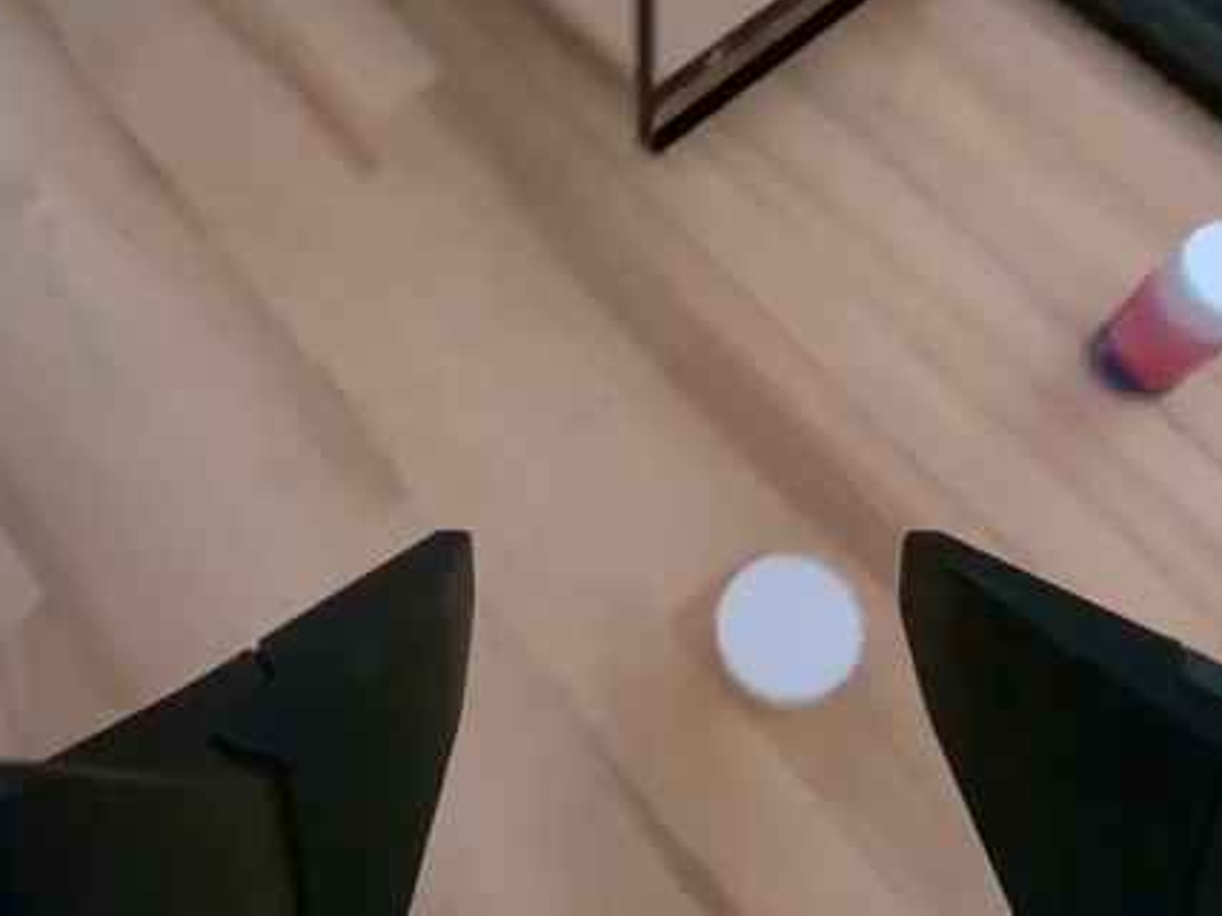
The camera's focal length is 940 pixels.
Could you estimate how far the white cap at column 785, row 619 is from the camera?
29.1 cm.
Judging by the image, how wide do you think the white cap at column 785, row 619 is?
4.5 cm.
